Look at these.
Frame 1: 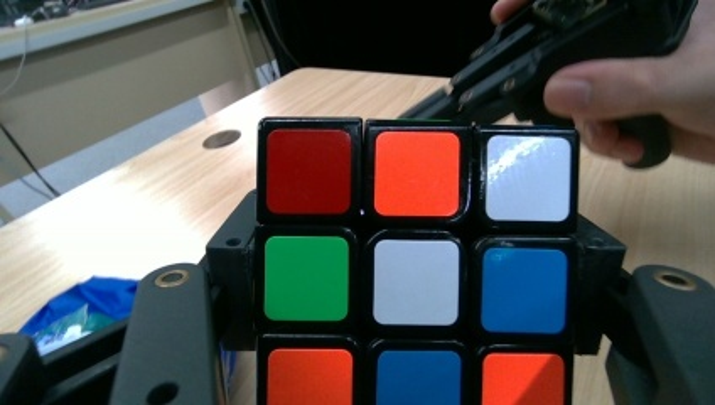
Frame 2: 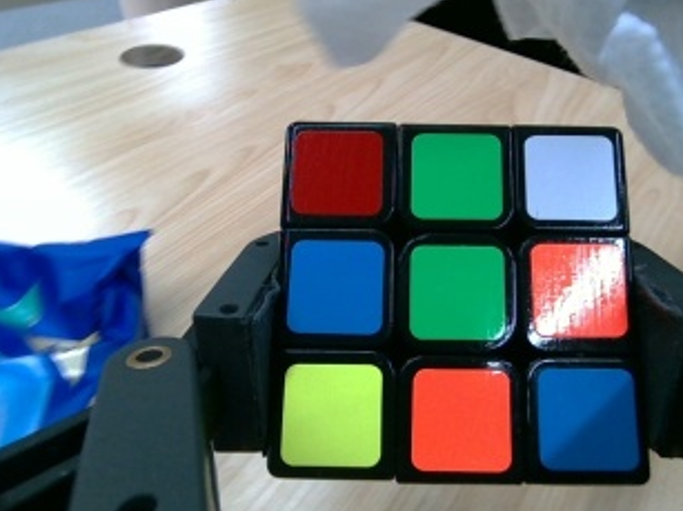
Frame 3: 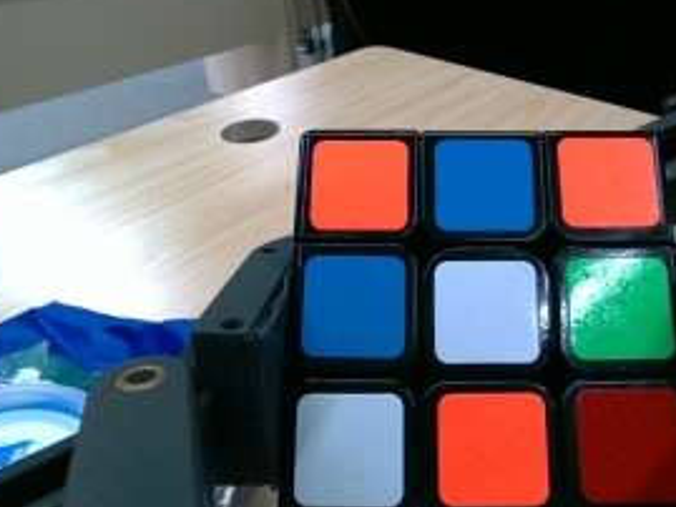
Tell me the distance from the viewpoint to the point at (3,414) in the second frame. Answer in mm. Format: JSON {"estimate_mm": 147}
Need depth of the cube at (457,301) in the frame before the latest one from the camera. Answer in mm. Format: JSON {"estimate_mm": 83}
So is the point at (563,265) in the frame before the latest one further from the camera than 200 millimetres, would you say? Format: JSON {"estimate": false}
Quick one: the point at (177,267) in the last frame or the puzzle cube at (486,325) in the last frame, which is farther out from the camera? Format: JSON {"estimate": "point at (177,267) in the last frame"}
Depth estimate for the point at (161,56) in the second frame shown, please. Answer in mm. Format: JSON {"estimate_mm": 417}
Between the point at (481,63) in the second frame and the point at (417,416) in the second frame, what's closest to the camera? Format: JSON {"estimate": "point at (417,416) in the second frame"}
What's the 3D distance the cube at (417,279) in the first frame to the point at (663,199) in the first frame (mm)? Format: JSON {"estimate_mm": 286}
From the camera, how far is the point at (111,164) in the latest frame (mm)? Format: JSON {"estimate_mm": 448}
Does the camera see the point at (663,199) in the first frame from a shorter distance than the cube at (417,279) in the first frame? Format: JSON {"estimate": false}
